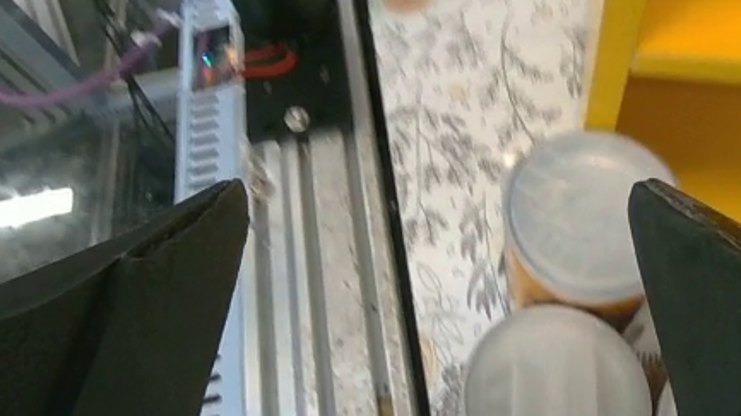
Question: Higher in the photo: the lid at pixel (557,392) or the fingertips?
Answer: the fingertips

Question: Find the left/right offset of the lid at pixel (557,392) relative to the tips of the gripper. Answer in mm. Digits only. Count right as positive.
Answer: 41

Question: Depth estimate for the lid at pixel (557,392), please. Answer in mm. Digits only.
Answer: 232

